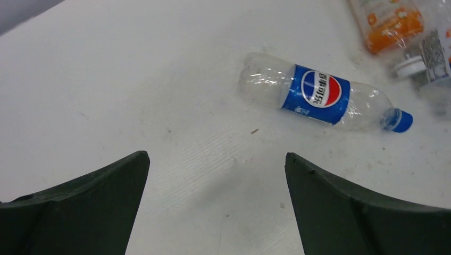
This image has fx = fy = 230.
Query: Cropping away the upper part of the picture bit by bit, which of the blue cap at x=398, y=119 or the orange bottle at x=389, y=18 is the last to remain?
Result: the blue cap
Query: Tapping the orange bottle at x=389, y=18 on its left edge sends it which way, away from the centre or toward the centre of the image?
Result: away from the centre
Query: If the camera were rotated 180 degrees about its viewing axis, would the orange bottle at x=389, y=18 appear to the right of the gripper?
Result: no
